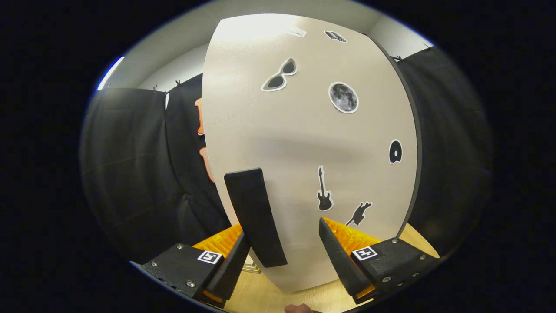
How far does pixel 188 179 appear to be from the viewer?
1.04m

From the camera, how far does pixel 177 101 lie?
99.7 centimetres

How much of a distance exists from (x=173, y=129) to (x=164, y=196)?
28.37 inches

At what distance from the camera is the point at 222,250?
0.08 metres

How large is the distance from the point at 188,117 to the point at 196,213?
3.251ft

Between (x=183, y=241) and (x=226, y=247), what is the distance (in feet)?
4.95

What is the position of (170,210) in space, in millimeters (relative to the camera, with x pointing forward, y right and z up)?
(940, -1042, -510)

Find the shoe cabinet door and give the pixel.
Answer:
(304, 139)

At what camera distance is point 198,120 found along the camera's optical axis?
957mm

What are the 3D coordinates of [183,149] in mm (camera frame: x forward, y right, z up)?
(1016, -856, 128)

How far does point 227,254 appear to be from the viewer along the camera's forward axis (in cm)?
7.8

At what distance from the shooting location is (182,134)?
39.58 inches

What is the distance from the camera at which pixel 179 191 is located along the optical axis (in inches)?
40.14

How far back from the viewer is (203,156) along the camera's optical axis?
3.216 ft

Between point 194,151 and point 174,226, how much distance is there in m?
0.87

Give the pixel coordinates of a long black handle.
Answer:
(254, 217)
